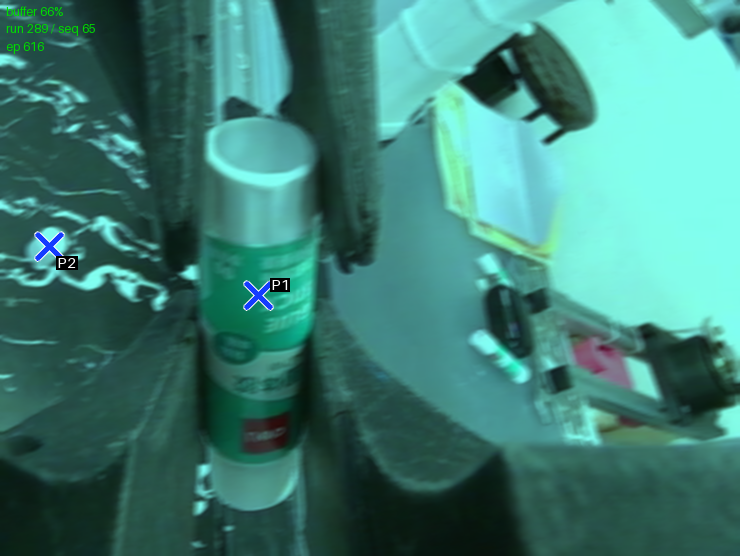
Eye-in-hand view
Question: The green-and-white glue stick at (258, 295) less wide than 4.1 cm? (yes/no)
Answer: yes

